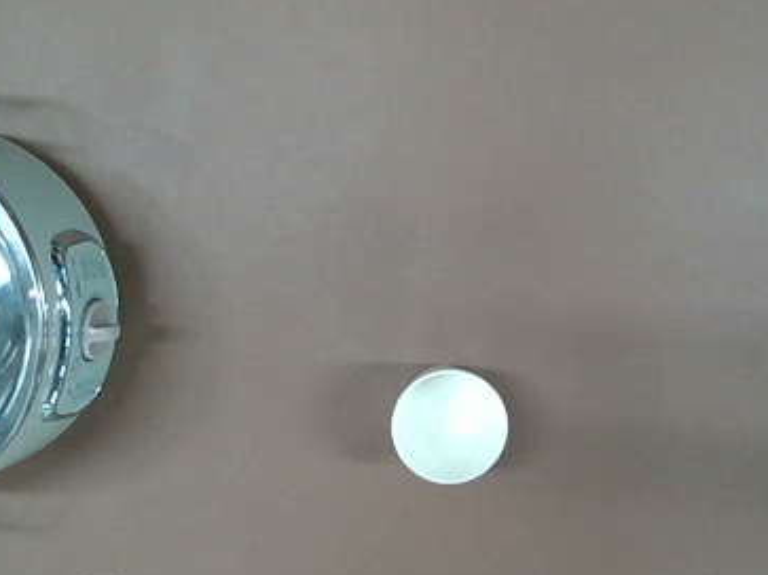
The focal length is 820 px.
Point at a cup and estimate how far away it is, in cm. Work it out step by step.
Position in the image: (449, 419)
Edge pixels: (449, 368), (449, 483)
Apparent size = 483 − 368 = 115 px
Real size ≈ 7.6 cm
Depth = focal length × real size / apparent size = 820 × 7.6 / 115 = 54.2 cm
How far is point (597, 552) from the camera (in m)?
0.643
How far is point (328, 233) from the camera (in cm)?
61.0
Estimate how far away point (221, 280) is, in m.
0.611
